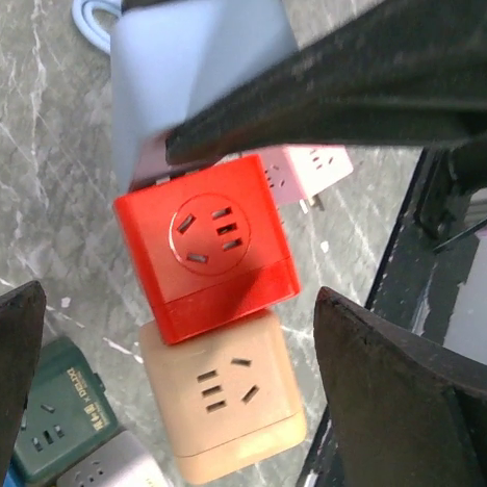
Input: Are you pointing at the red socket cube @ [203, 231] closely enough that the miss is under 1.9cm?
[A] No
[B] Yes
Output: [B] Yes
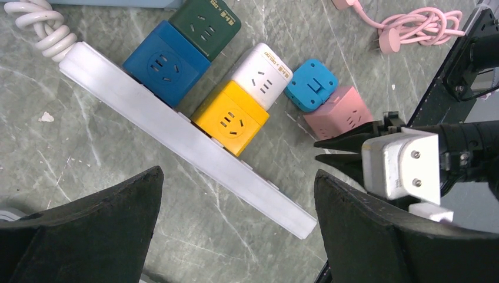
Input: Are you pointing at the yellow cube closely enough that the miss is under 2.8cm?
[A] Yes
[B] No
Output: [B] No
